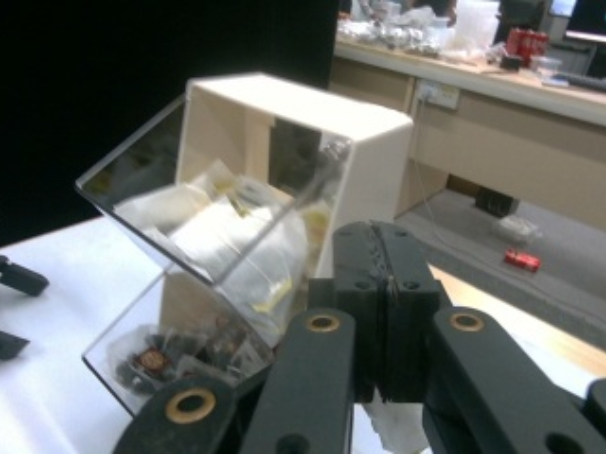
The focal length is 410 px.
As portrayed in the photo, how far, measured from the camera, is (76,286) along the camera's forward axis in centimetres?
46.6

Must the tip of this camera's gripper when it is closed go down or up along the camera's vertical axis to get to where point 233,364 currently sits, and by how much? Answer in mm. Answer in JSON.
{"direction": "down", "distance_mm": 99}

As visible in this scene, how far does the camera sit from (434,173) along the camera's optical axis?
2.077 meters

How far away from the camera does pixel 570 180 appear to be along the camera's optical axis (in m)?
1.363

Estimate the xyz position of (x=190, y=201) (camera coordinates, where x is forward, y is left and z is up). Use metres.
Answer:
(0.257, 0.068, 0.016)

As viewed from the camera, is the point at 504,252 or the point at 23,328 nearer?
the point at 23,328

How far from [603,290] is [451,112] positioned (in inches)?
38.00

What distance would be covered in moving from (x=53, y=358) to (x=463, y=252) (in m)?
1.652

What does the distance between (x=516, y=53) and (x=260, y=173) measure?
66.64 inches

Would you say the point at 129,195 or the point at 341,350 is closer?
the point at 341,350

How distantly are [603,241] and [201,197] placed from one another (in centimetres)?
229.4

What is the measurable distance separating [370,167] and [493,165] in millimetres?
1486

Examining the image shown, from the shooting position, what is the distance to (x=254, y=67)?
130.7cm

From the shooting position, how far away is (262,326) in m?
0.230

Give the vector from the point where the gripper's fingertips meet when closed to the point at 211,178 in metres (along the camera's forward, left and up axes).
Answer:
(0.185, 0.081, 0.041)

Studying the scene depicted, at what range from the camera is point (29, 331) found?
40.7 centimetres

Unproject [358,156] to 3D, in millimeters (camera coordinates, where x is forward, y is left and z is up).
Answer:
(212, -29, 37)

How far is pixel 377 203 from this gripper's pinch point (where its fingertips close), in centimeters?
14.8

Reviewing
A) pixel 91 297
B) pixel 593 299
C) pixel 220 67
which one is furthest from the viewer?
pixel 593 299

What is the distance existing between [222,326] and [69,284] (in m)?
0.221

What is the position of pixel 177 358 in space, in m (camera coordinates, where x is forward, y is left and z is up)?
(0.313, 0.093, -0.098)

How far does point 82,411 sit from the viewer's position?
340 millimetres

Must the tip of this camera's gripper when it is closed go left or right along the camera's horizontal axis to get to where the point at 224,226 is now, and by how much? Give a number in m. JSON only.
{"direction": "left", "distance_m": 0.058}

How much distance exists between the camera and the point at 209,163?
31.1 centimetres

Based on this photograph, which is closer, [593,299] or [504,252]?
[593,299]

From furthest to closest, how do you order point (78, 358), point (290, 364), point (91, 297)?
point (91, 297) → point (78, 358) → point (290, 364)

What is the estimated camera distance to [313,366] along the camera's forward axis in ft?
0.196
